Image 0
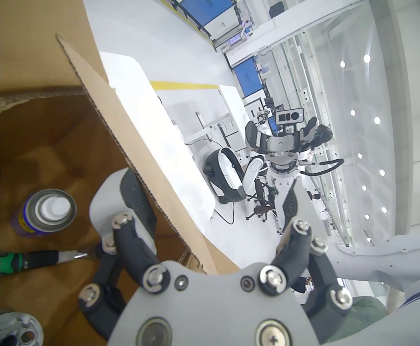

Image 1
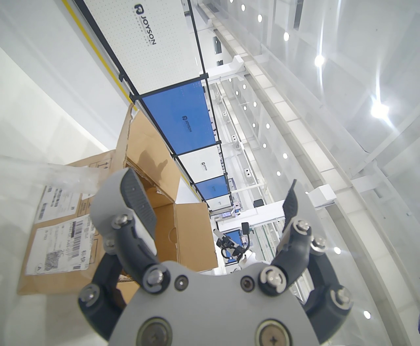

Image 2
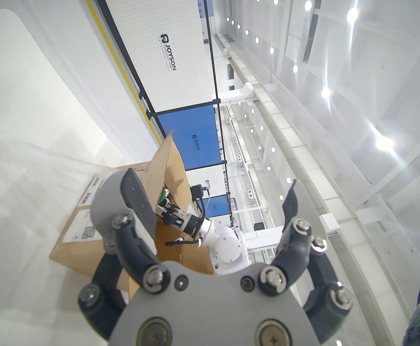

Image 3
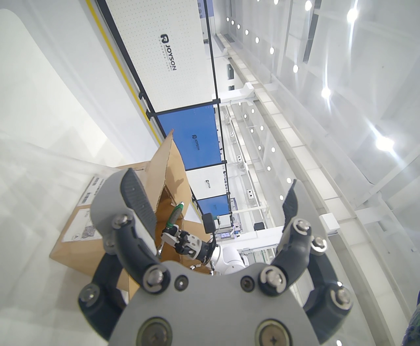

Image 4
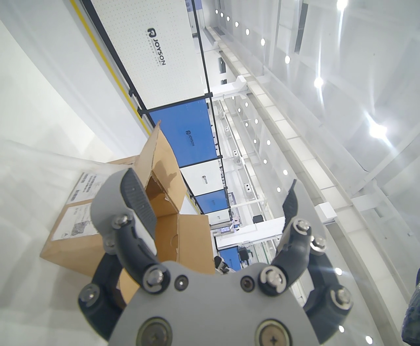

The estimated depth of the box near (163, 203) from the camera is 0.56 m.
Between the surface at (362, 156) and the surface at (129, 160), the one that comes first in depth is the surface at (129, 160).
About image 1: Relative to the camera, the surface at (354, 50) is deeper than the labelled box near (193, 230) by 2.68 m.
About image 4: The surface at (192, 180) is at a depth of 3.97 m.
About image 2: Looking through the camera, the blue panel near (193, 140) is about 2.98 m away.
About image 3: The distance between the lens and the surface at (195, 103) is 2.44 m.
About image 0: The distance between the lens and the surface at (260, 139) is 0.34 m.
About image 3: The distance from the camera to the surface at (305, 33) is 4.34 m.
